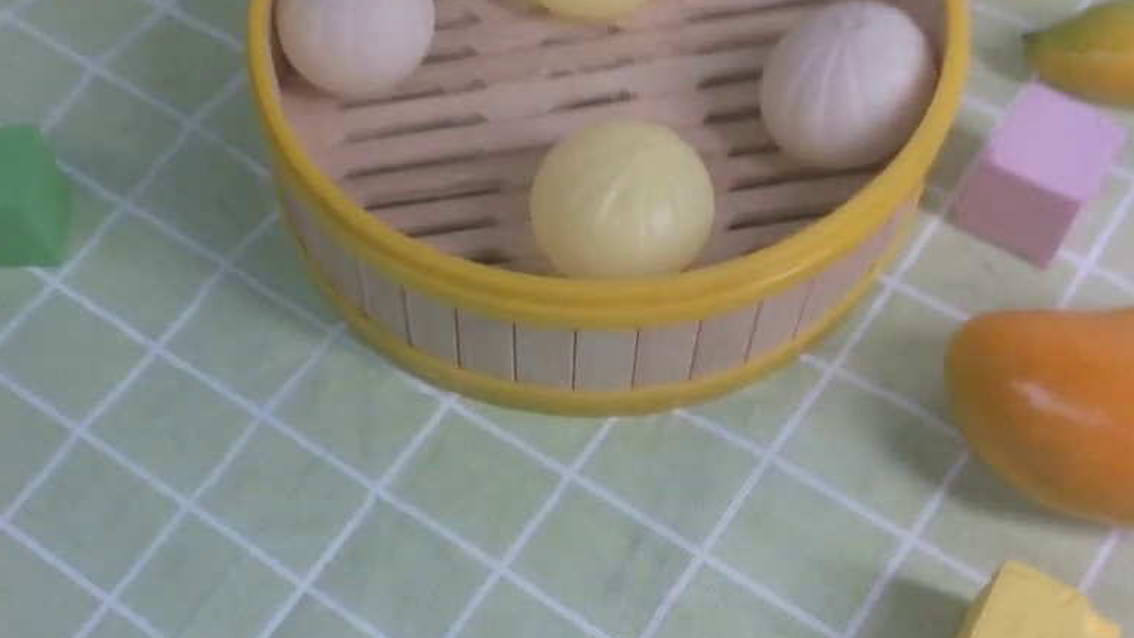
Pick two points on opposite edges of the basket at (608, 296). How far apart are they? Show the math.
Actual size ≈ 19.4 cm
Edges: (275, 175), (927, 175)
Apparent size = 927 - 275 = 652 px
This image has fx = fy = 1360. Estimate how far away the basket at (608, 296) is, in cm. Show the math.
Distance from the camera = focal length * actual size / apparent size = 1360 * 19.4 / 652 = 40.5 cm
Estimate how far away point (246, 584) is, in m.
0.435
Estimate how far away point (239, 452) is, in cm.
45.5
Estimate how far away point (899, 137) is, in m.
0.410
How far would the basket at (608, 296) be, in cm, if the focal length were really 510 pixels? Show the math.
Distance from the camera = focal length * actual size / apparent size = 510 * 19.4 / 652 = 15.2 cm
